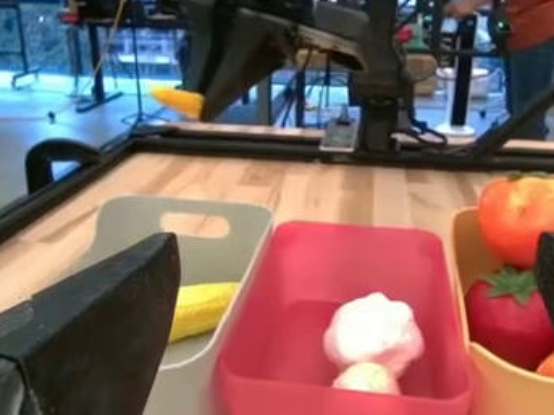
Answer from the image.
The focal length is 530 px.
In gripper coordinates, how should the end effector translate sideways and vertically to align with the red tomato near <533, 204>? Right: 0.134 m; down: 0.082 m.
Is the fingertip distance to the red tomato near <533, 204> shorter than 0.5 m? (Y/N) Y.
